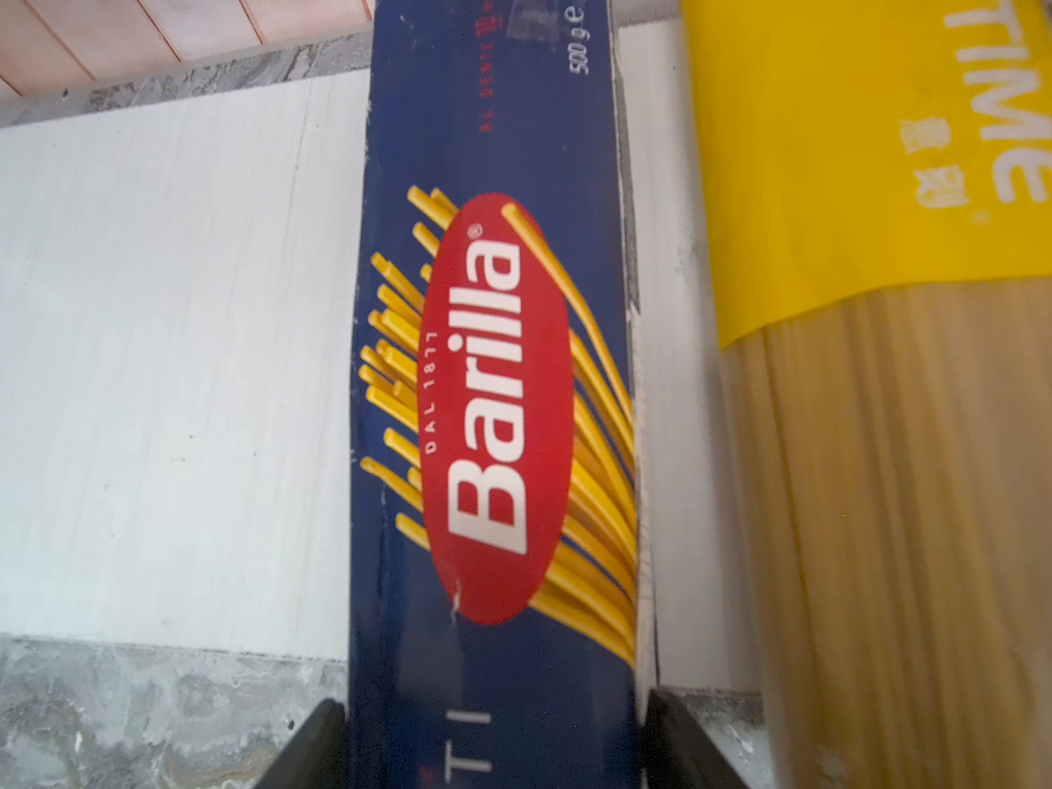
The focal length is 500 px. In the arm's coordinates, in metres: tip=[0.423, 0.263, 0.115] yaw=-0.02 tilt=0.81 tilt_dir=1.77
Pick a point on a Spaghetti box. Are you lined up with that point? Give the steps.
Spaghetti box: pixel (487, 387)
Going straight down, the gripper lands at: (481, 722)
Gap right in the picture ≈ 0.004 m
Gap up in the picture ≈ 0.058 m
Picture right, in the arm's axes = (cos(yaw), sin(yaw)) = (cos(-0.02), sin(-0.02)) = (1.000, -0.020)
Picture up, in the arm's axes = (-sin(yaw), cos(yaw)) = (0.020, 1.000)
Move = gap right × picture right + gap up × picture up = 0.004 × (1.000, -0.020) + 0.058 × (0.020, 1.000) = (0.005, 0.058) m
New position = tip + move = (0.423, 0.263) + (0.005, 0.058) = (0.428, 0.321) m
Length of the move = √(0.005² + 0.058²) = 0.058 m
Lined up (within 0.02 m)? 0.058 ≥ 0.02, so no
